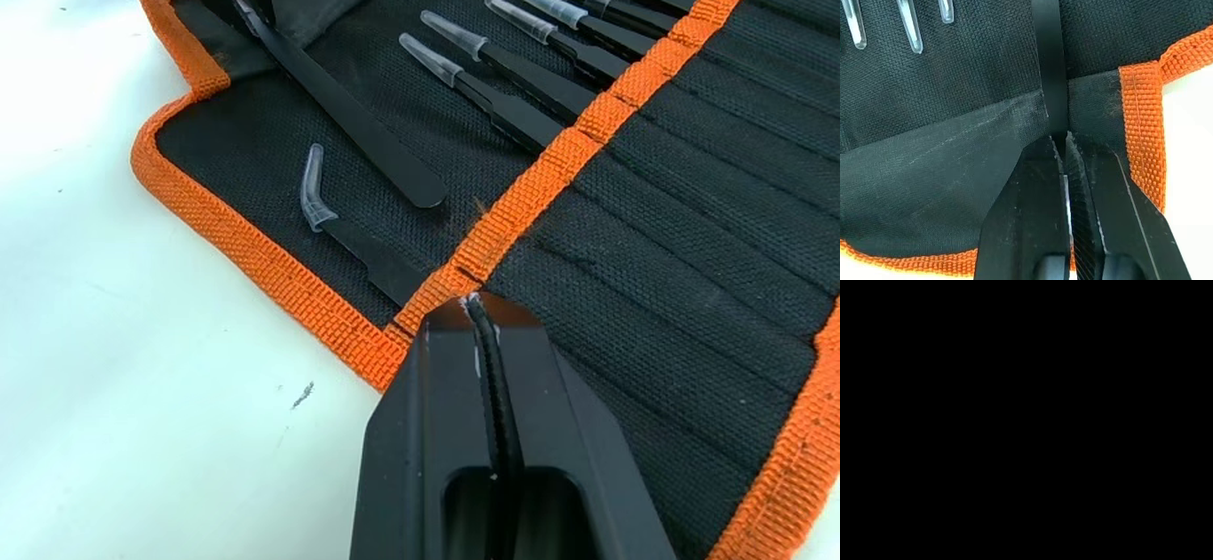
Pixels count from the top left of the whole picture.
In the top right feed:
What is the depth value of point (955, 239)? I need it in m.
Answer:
0.115 meters
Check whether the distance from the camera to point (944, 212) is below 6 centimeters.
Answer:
No
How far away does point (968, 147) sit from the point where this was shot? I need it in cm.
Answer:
11.0 centimeters
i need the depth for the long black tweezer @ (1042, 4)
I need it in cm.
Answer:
9.6 centimeters
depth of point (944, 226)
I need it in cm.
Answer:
11.6 centimeters
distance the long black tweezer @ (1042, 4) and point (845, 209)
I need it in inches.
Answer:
3.8 inches
